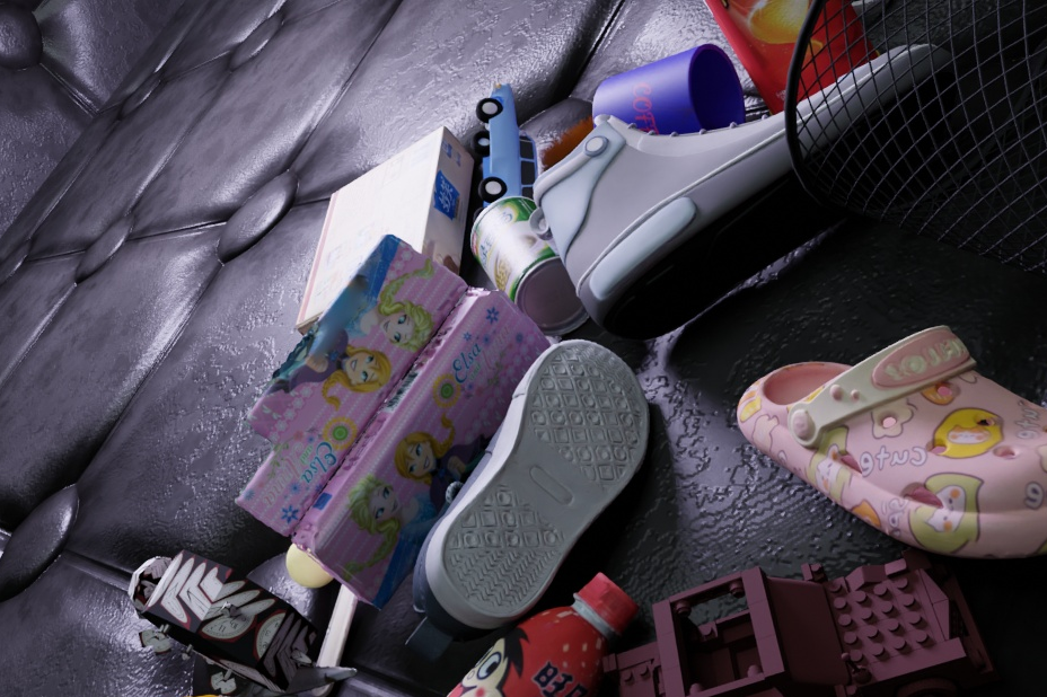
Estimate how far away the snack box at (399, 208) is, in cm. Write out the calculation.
Opposite edges: (446, 128), (298, 330)
Real size across the line of sight ≈ 24.2 cm
Apparent size = √((446 - 298)² + (330 - 128)²) = 250 px
Focal length ≈ 1040 px
Distance from the camera = focal length · real size / apparent size = 1040 · 24.2 / 250 = 100.7 cm
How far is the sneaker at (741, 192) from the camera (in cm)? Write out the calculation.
Opposite edges: (578, 301), (947, 51)
Real size across the line of sight ≈ 29.0 cm
Apparent size = √((947 - 578)² + (301 - 51)²) = 446 px
Distance from the camera = focal length · real size / apparent size = 1040 · 29.0 / 446 = 67.6 cm
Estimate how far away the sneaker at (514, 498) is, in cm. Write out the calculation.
Opposite edges: (618, 355), (432, 659)
Real size across the line of sight ≈ 22.0 cm
Apparent size = √((618 - 432)² + (659 - 355)²) = 356 px
Distance from the camera = focal length · real size / apparent size = 1040 · 22.0 / 356 = 64.3 cm
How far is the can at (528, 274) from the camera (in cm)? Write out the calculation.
Opposite edges: (493, 202), (557, 335)
Real size across the line of sight ≈ 11.5 cm
Apparent size = √((557 - 493)² + (335 - 202)²) = 148 px
Distance from the camera = focal length · real size / apparent size = 1040 · 11.5 / 148 = 80.8 cm
